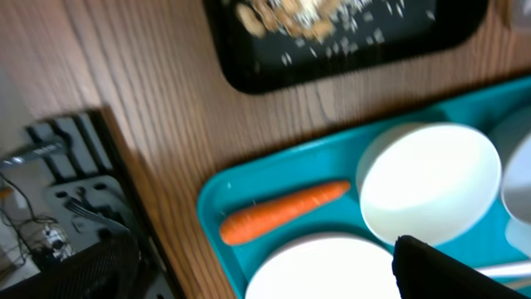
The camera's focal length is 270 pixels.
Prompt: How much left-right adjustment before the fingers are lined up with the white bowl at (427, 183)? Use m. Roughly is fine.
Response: Something like 0.17 m to the right.

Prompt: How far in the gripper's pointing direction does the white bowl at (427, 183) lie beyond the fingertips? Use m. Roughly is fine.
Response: Looks like 0.16 m.

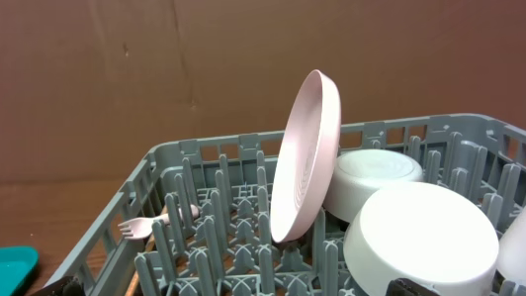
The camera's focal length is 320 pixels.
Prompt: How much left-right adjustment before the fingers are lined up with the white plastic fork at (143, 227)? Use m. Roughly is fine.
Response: Something like 0.11 m to the left.

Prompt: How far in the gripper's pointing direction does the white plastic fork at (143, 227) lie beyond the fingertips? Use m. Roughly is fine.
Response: Looks like 0.24 m.

